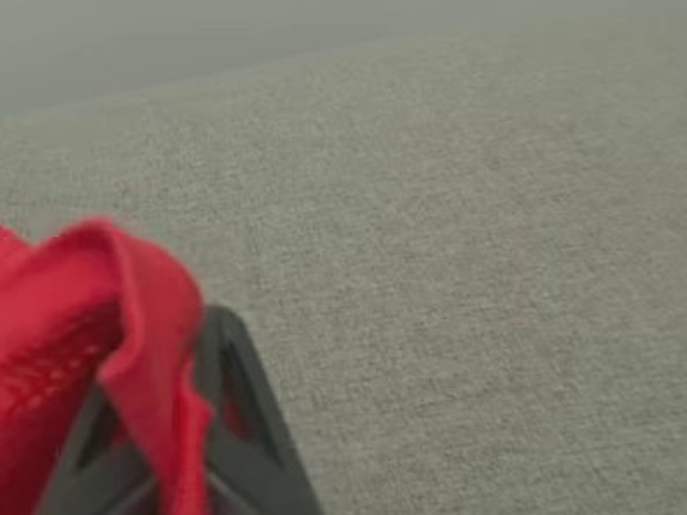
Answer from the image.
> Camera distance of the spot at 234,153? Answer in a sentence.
In camera coordinates, the spot at 234,153 has a depth of 335mm.
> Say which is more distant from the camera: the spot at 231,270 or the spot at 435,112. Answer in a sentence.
In this photo, of the spot at 231,270 and the spot at 435,112, the more distant one is the spot at 435,112.
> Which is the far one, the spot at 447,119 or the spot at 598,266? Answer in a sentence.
Of the spot at 447,119 and the spot at 598,266, the more remote from the camera is the spot at 447,119.
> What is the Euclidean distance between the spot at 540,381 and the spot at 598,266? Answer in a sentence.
The real-world distance between the spot at 540,381 and the spot at 598,266 is approximately 52mm.
